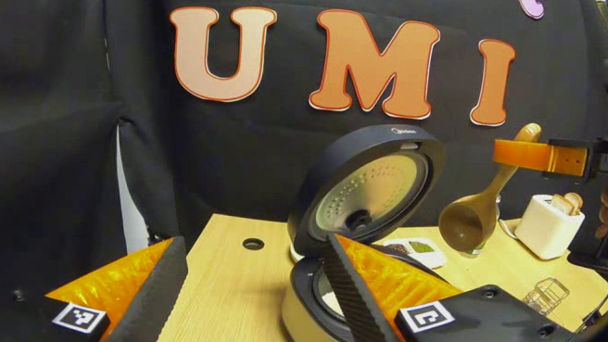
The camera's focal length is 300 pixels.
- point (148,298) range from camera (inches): 3.7
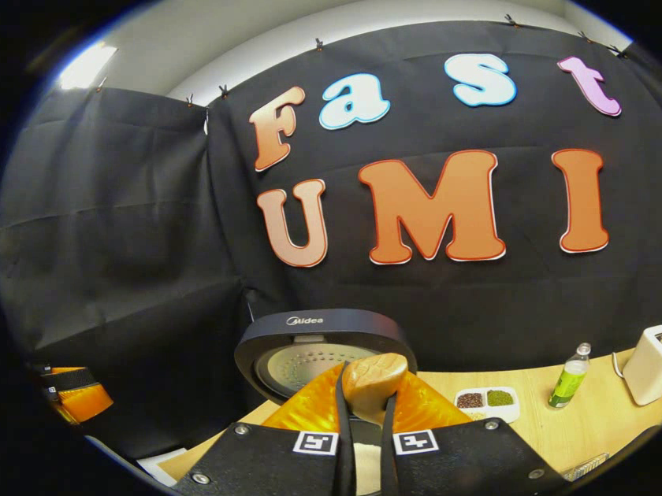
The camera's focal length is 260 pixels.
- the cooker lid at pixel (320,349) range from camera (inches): 10.2
